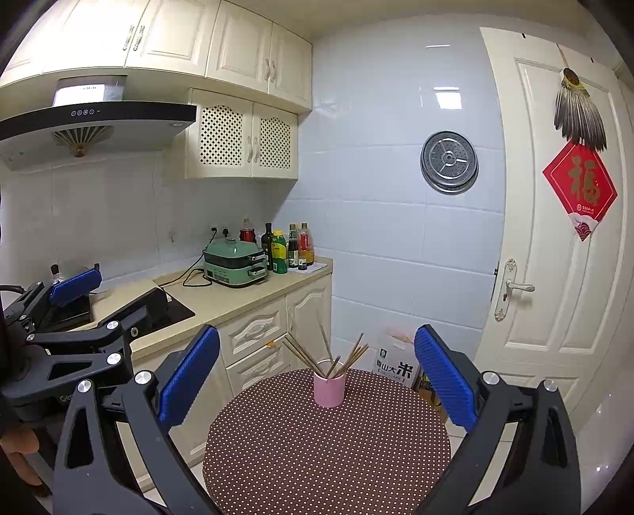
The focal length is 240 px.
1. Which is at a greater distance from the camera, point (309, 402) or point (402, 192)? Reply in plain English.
Of the two, point (309, 402) and point (402, 192), the farther is point (402, 192).
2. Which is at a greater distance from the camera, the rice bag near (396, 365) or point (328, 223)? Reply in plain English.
Of the two, the rice bag near (396, 365) and point (328, 223), the farther is point (328, 223).
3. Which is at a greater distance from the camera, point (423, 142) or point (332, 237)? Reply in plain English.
Of the two, point (423, 142) and point (332, 237), the farther is point (332, 237).
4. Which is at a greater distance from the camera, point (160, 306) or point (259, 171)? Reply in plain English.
Of the two, point (160, 306) and point (259, 171), the farther is point (259, 171).
